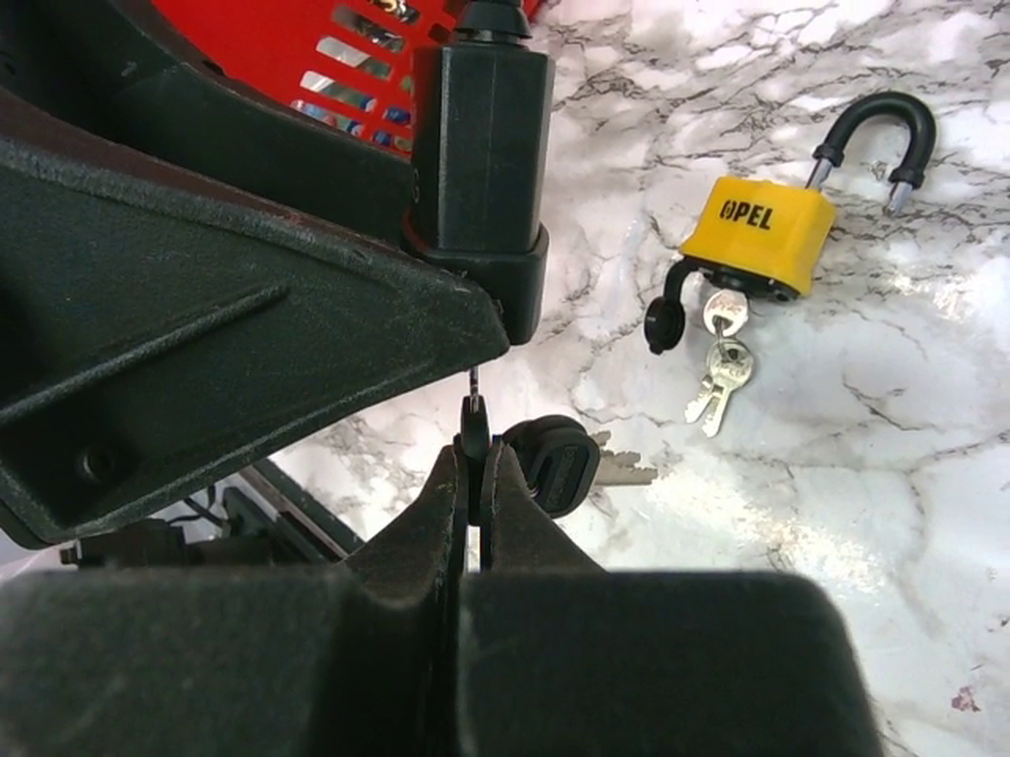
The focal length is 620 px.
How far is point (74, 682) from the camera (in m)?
0.031
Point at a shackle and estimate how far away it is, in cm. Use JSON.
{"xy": [903, 106], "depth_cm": 21.0}
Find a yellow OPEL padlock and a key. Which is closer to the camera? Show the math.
Yellow OPEL padlock: pixel (759, 237), depth ≈ 22.3 cm
Key: pixel (731, 361), depth ≈ 25.4 cm
Compare the depths: 22.3 < 25.4
Closer: yellow OPEL padlock
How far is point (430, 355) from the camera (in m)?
0.103
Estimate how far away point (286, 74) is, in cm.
28.0
